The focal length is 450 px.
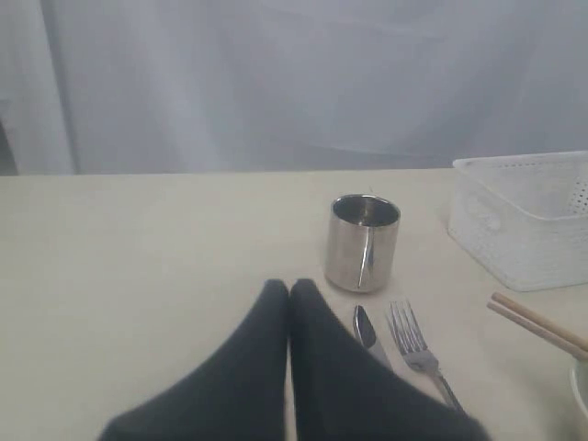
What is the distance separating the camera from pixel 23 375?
1.175ft

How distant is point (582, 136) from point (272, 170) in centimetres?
63.2

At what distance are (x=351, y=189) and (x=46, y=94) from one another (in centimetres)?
53.2

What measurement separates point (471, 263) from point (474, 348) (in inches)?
5.34

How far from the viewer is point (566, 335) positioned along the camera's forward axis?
307 mm

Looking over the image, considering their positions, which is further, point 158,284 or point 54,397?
point 158,284

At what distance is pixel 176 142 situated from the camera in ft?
2.839

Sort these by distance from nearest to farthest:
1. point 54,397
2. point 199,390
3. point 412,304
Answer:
point 199,390
point 54,397
point 412,304

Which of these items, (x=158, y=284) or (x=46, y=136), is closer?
(x=158, y=284)

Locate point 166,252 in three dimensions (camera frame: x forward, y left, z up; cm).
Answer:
(51.1, 14.2, -5.9)

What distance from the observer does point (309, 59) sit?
82.8 cm

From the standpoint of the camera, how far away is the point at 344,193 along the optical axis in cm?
66.7

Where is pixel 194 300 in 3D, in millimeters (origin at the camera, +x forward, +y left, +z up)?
(436, 94, -97)

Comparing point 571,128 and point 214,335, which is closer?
point 214,335

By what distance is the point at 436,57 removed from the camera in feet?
2.777

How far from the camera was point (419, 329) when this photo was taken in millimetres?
409

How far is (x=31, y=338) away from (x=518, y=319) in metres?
0.392

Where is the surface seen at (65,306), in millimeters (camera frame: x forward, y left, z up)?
(428, 212, -100)

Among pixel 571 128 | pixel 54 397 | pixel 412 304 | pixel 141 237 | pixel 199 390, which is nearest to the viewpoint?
pixel 199 390

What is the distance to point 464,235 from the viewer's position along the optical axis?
1.735 ft

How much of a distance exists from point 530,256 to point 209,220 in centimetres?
36.4

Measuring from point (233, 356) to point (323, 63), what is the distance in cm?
80.7

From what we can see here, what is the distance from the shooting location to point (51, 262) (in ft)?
1.600
